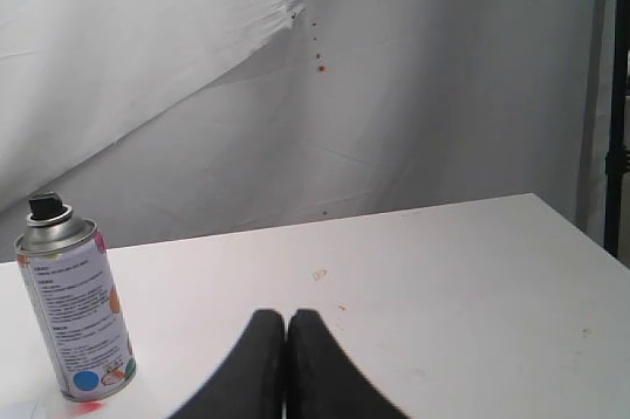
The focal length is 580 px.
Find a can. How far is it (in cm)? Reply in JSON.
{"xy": [61, 252], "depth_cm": 40.3}
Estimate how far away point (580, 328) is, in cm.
45.6
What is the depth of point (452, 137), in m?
0.978
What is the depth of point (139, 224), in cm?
101.0
